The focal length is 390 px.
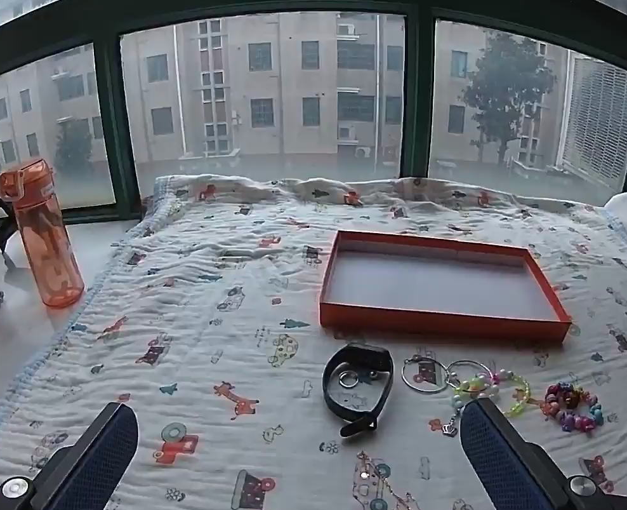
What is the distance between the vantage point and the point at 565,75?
2.154 ft

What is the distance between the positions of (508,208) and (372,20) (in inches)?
18.15

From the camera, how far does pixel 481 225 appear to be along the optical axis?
2.205ft

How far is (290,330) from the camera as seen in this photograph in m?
0.42

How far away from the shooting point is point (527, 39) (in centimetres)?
62.8

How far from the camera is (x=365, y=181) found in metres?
0.79

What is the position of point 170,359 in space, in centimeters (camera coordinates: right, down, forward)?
(-14.9, 10.7, 37.8)

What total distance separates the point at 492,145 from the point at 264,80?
482 mm

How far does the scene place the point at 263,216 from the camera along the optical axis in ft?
2.25

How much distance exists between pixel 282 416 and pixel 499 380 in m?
0.22

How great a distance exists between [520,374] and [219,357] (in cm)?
31.5

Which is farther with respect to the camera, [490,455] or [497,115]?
[497,115]

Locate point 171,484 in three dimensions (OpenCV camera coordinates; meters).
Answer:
(-0.108, 0.174, 0.246)

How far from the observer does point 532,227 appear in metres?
0.67

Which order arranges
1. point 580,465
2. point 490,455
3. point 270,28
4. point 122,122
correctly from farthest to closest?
point 122,122 → point 270,28 → point 580,465 → point 490,455

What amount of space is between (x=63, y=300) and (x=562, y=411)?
2.074 feet

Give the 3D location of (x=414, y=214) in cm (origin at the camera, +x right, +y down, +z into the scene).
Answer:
(18.5, -7.6, 69.9)

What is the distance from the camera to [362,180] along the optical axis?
2.590 feet

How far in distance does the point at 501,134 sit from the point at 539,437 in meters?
0.65

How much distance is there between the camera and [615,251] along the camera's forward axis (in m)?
0.60

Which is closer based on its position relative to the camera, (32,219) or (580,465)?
(580,465)

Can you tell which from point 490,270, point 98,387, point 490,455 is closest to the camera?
point 490,455

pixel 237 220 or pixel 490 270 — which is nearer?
pixel 490 270
